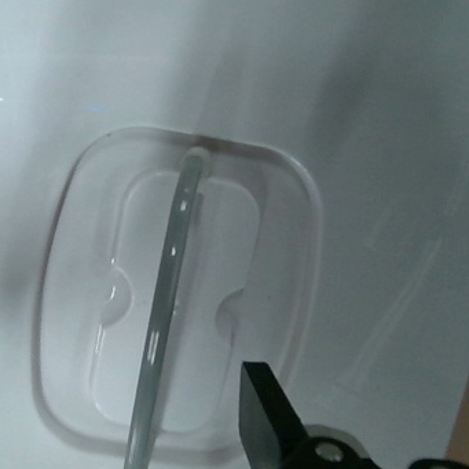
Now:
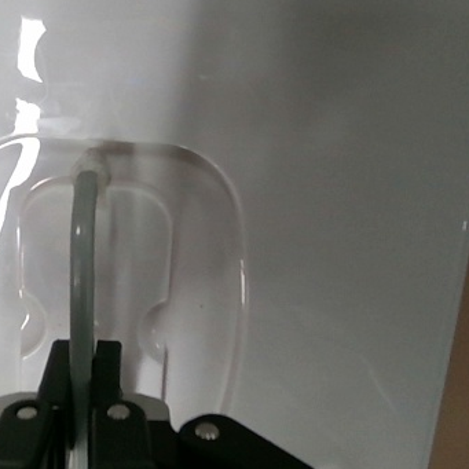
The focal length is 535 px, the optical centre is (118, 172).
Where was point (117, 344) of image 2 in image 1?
on the gripper
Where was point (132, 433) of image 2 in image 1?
on the gripper
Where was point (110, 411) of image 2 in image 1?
on the gripper
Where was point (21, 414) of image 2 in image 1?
on the gripper
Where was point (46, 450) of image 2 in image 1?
on the gripper
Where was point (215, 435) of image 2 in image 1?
on the gripper
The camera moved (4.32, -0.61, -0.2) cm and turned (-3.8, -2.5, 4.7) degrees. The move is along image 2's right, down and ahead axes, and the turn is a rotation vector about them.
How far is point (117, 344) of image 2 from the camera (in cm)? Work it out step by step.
Match in image 1: it moves with the camera, so can't triangulate
Depth by eye ≈ 15.6 cm
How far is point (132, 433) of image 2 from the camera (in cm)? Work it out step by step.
Match in image 1: it moves with the camera, so can't triangulate
Depth by eye ≈ 11.0 cm
